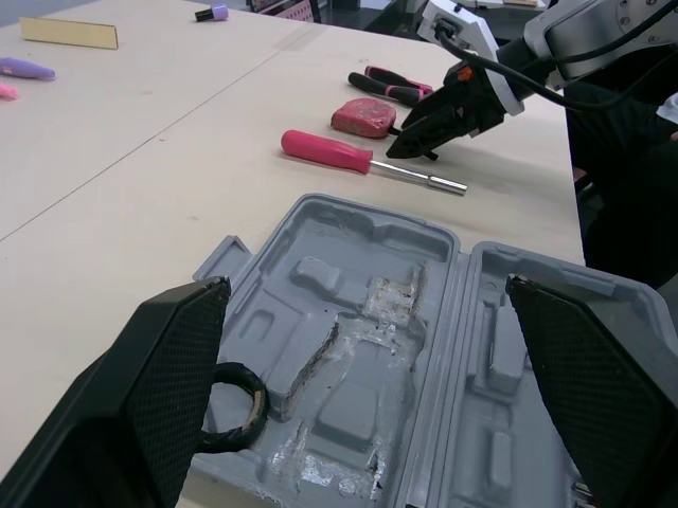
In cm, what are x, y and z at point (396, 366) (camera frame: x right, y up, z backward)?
(3.2, -6.1, -22.6)

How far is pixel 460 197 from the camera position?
36.3 cm

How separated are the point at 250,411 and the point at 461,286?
14.3 centimetres

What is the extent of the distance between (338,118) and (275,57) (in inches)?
8.97

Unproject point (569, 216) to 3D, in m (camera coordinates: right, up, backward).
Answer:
(0.199, 0.033, -0.354)

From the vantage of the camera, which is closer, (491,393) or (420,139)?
(491,393)

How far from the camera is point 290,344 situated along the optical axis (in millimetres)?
222

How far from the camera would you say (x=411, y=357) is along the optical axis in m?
0.230

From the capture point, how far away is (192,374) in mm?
78

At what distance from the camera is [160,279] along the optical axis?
27.0 centimetres

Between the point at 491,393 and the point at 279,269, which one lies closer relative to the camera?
the point at 491,393

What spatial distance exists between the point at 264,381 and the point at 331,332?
0.147 ft

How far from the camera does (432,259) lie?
28.5cm

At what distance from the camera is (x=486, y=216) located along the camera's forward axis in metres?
0.346

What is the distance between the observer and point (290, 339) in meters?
0.225

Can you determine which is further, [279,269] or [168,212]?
[168,212]

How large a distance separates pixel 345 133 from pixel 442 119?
0.371 ft
